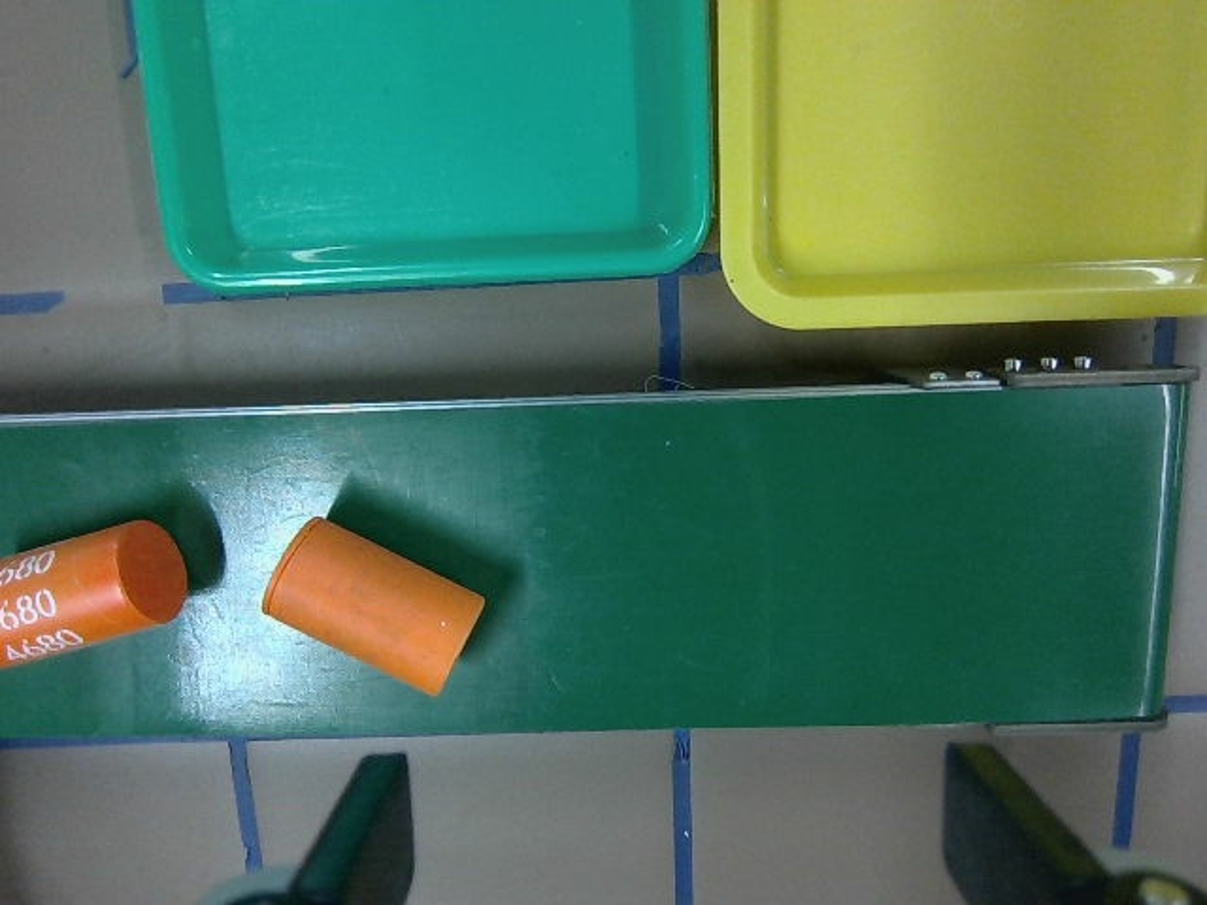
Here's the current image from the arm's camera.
**Question:** I need the width of the orange plastic cylinder at <342, 589>. [cm] Round it. Don't use digits.
**Answer:** five centimetres

**Question:** The orange plastic cylinder at <342, 589>: how long? [cm] Round it. Don't use digits.
**Answer:** eight centimetres

